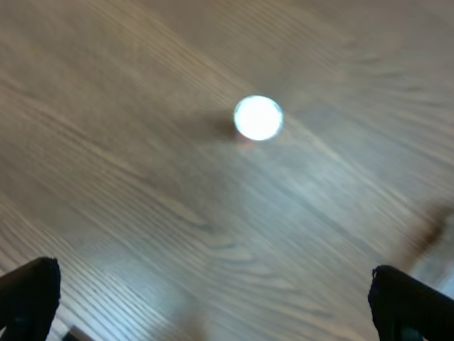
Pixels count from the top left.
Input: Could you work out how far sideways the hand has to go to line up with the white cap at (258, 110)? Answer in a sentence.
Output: To be in line with the white cap at (258, 110), the fingertips should slide 1.4 in to the right.
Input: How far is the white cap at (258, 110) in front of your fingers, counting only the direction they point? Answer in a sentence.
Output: Along the gripper's pointing direction, the white cap at (258, 110) lies ahead of the fingertips by 7.0 in.
